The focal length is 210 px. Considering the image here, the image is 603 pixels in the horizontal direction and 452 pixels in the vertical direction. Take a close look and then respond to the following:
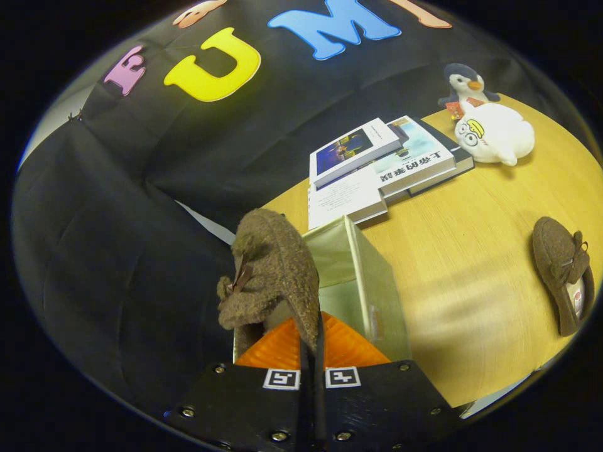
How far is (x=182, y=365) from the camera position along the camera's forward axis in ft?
1.699

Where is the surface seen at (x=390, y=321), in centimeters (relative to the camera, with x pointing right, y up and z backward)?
(10.2, -12.6, -19.8)

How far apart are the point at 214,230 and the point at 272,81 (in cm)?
84.7

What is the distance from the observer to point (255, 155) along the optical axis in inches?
28.80

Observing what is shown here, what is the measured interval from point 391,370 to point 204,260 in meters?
0.948

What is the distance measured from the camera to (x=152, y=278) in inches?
25.12

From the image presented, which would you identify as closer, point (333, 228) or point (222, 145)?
point (333, 228)

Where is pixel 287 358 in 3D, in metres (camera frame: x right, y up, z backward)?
(-0.008, -0.076, -0.084)

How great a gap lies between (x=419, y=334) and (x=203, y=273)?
0.866m

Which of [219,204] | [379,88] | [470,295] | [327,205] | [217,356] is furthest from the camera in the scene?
[219,204]

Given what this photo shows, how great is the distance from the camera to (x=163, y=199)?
0.820 m

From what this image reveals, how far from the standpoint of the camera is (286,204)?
2.335 feet

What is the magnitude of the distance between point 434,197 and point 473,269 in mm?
178

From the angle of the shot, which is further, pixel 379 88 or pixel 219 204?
pixel 219 204

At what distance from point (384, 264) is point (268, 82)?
0.679 m

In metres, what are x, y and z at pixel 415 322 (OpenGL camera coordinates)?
(0.175, -0.170, -0.250)

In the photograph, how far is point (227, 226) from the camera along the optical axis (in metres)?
1.065

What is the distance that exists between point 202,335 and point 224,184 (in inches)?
29.57

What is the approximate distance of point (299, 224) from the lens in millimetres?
605

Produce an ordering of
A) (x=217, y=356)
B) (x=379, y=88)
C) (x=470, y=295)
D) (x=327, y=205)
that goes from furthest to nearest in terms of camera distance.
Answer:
(x=217, y=356)
(x=379, y=88)
(x=327, y=205)
(x=470, y=295)

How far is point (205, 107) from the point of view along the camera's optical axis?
56.2 cm

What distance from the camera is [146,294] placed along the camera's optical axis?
586 mm

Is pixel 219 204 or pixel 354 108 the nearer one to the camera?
pixel 354 108
